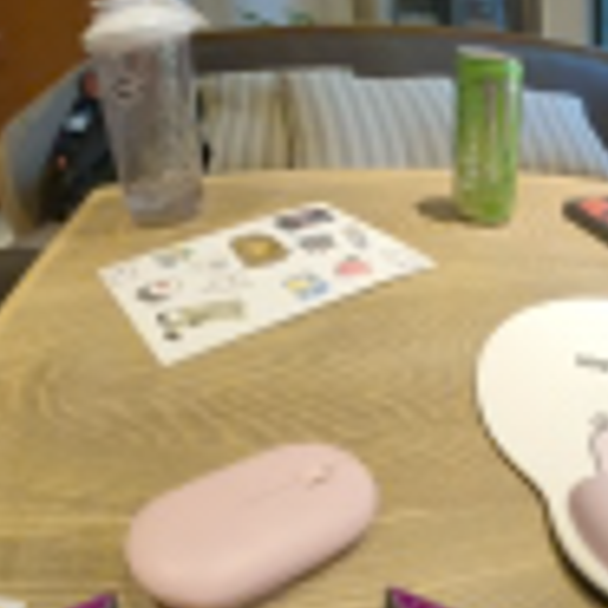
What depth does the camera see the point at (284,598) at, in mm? It's roughly 197 millimetres from the lens.
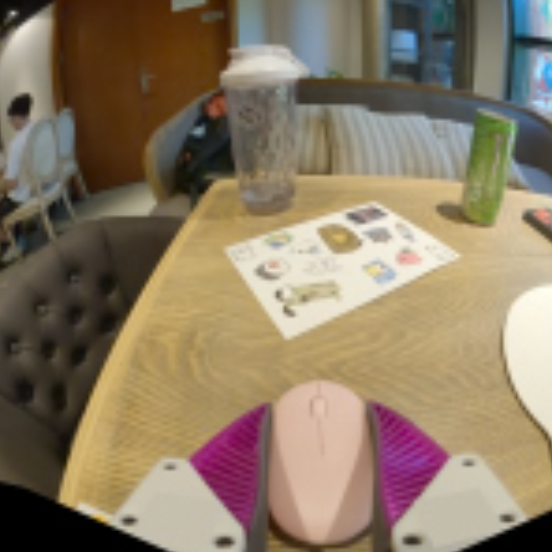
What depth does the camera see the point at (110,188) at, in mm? It's roughly 2966 millimetres from the lens.
